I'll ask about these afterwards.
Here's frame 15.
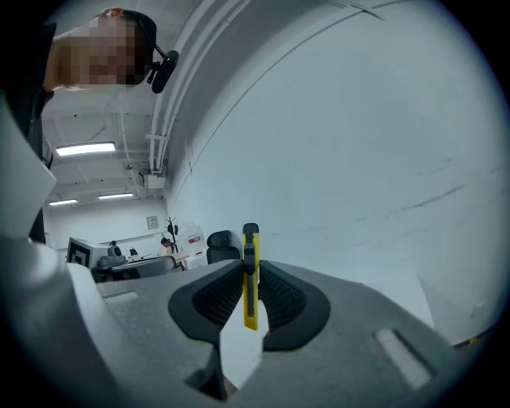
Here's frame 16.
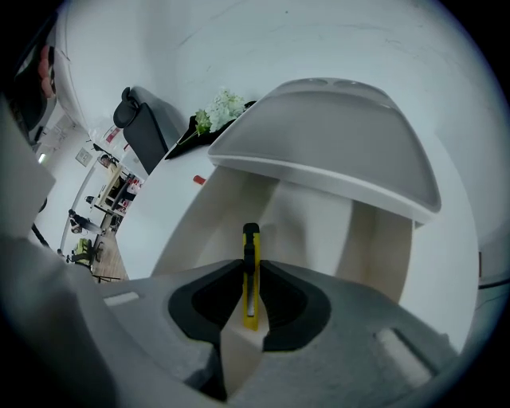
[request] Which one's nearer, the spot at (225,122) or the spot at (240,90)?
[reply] spot at (225,122)
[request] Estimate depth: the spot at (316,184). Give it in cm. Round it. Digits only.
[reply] 7
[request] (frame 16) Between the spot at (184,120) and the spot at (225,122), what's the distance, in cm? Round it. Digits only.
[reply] 42
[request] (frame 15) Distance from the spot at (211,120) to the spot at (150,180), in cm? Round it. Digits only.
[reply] 276
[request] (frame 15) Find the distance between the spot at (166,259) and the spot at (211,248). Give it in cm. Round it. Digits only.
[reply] 112
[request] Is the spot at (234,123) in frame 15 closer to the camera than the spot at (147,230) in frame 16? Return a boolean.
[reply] false
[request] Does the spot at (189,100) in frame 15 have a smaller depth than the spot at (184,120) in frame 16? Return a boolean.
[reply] false
